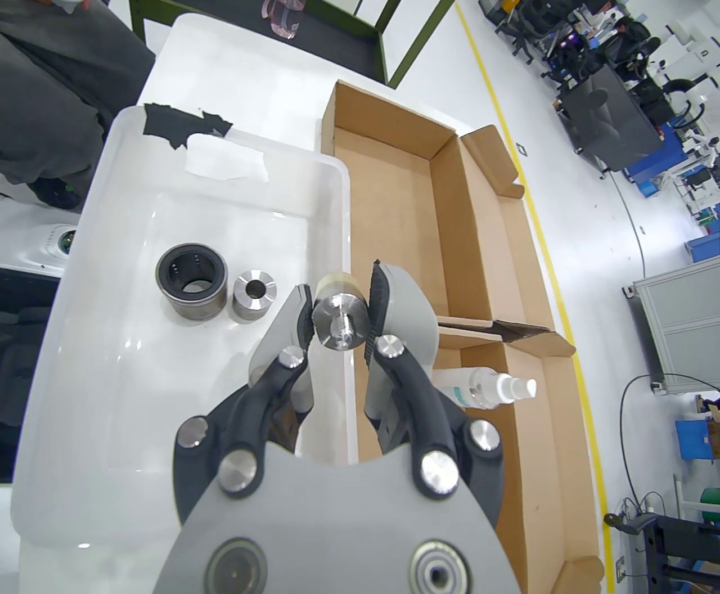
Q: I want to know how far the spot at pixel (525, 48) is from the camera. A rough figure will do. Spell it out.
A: Three thousand one hundred three millimetres.
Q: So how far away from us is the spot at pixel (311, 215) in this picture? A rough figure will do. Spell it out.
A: Three hundred forty-five millimetres.
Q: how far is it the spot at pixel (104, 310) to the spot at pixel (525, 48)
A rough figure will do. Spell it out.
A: Four thousand eight hundred eighteen millimetres.
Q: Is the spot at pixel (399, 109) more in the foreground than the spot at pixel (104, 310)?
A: Nope.
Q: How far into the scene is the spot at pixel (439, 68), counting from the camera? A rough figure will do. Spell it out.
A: One thousand nine hundred fifty-eight millimetres.
